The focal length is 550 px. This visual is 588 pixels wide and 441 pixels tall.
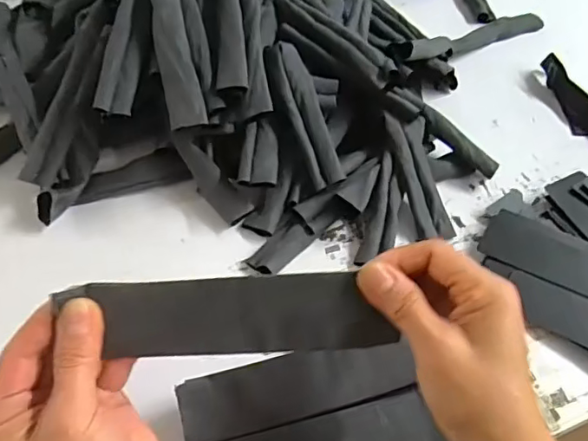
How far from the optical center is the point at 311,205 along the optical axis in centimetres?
55.3

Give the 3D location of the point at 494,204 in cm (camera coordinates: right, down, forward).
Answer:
(21.5, -1.8, 56.9)

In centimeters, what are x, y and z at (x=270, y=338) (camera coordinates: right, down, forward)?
(-1.3, 6.5, 30.8)

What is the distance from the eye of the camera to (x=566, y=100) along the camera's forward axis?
688mm

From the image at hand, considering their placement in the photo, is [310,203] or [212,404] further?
[310,203]

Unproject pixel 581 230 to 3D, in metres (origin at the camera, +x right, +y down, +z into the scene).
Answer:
(0.287, 0.010, 0.524)

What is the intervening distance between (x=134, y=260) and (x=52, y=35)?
0.358 meters

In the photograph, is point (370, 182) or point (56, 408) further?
point (370, 182)

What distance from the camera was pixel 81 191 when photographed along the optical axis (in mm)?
598

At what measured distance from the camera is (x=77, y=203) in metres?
0.598

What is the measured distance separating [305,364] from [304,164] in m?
0.236

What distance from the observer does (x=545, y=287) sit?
0.491 meters

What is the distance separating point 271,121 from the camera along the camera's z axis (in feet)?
1.891

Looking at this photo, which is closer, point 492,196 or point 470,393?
point 470,393

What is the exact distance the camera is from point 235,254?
21.66 inches

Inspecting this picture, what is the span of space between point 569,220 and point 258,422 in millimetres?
368

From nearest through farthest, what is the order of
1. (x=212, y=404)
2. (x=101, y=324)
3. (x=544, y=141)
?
(x=101, y=324) < (x=212, y=404) < (x=544, y=141)

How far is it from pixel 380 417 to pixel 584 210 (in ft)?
1.040

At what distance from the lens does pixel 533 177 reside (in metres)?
0.612

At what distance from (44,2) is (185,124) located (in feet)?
1.218

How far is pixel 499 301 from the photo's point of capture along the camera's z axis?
0.911 feet

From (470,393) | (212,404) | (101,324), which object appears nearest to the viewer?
(470,393)

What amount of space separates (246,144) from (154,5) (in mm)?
167
